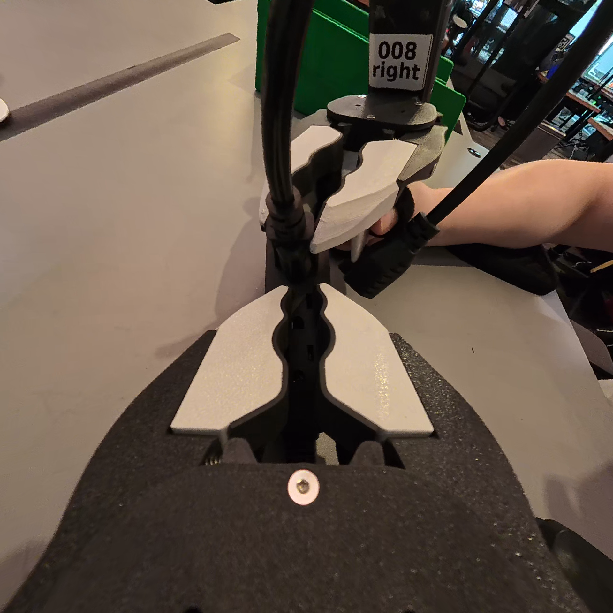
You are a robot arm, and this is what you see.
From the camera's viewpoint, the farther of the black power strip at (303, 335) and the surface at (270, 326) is the black power strip at (303, 335).
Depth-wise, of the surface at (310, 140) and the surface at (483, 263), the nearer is the surface at (310, 140).
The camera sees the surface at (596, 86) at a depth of 138.3 inches.
